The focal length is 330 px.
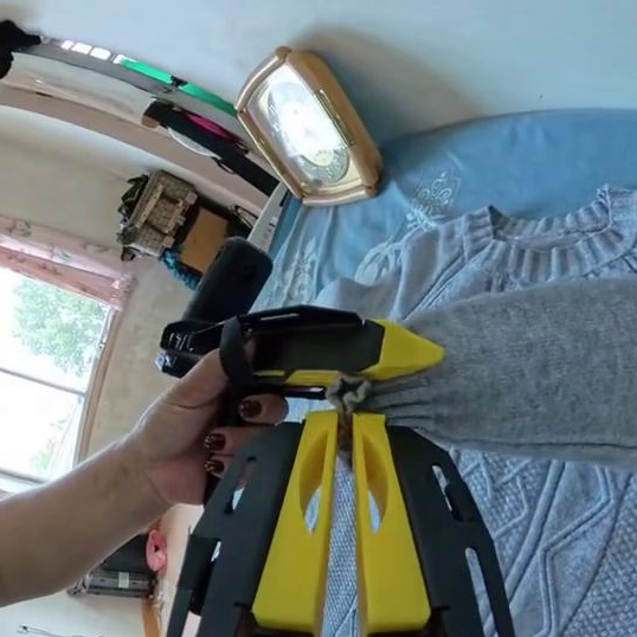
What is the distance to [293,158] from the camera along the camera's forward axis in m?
1.03

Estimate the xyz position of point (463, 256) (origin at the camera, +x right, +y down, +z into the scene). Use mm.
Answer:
(212, -102, 477)

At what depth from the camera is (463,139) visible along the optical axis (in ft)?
2.09

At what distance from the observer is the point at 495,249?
0.42m

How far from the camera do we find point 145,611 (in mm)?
2935

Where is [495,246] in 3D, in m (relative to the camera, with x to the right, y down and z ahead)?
(0.235, -0.110, 0.420)

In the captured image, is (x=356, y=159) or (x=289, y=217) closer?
(x=356, y=159)

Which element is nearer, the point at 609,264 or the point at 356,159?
the point at 609,264

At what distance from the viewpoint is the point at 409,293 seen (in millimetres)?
538

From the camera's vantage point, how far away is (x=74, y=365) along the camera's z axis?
310.1 centimetres

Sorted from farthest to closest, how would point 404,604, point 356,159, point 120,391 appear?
1. point 120,391
2. point 356,159
3. point 404,604

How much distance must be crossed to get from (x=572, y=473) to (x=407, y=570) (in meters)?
0.30

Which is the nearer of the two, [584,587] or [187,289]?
[584,587]

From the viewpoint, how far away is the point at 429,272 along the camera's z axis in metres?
0.53

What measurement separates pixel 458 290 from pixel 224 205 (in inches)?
102.58

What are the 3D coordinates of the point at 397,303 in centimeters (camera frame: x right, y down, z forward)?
(12.8, -2.8, 54.8)

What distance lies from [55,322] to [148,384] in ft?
4.13

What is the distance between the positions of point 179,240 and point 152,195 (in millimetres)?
423

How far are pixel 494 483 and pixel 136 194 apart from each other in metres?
2.81

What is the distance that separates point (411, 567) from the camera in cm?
5.4

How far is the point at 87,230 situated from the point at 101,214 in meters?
0.20

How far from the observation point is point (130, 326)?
322.2 centimetres

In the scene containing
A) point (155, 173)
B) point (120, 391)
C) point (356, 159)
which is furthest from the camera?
point (120, 391)
